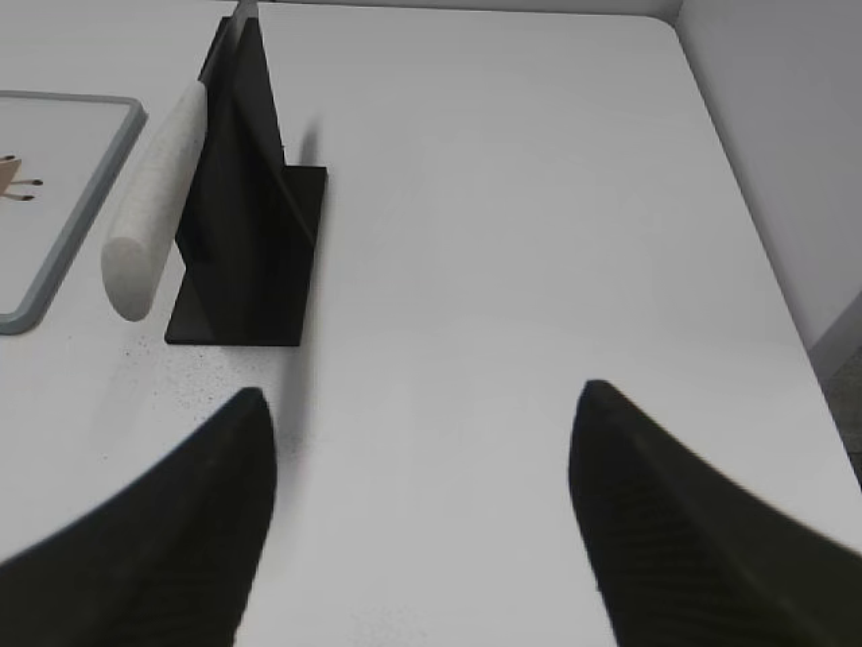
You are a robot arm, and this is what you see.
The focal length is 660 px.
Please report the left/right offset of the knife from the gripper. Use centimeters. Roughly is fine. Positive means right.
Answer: -10
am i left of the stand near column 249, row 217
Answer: no
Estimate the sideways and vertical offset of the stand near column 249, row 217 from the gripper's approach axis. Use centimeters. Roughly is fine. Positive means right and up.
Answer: (-10, -4)
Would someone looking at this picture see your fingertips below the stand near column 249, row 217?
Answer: yes
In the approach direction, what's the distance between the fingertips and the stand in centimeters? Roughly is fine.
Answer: 27
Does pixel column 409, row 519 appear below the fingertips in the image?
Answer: yes
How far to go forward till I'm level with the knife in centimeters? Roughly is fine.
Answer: 14
